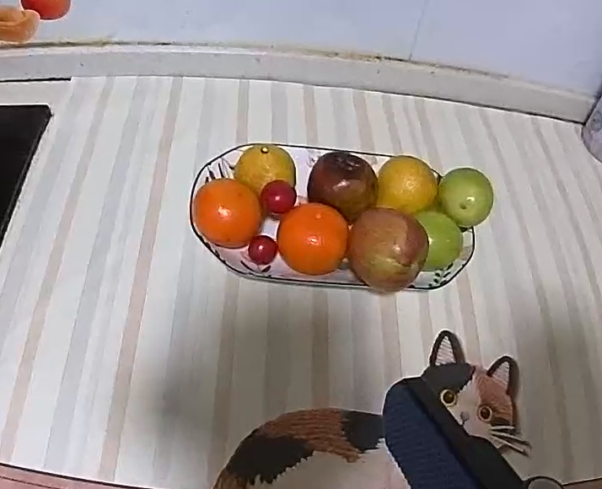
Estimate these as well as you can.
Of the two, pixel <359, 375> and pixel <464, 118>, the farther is pixel <464, 118>.
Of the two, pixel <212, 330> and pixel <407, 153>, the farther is pixel <407, 153>.
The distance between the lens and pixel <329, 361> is 0.429 m.
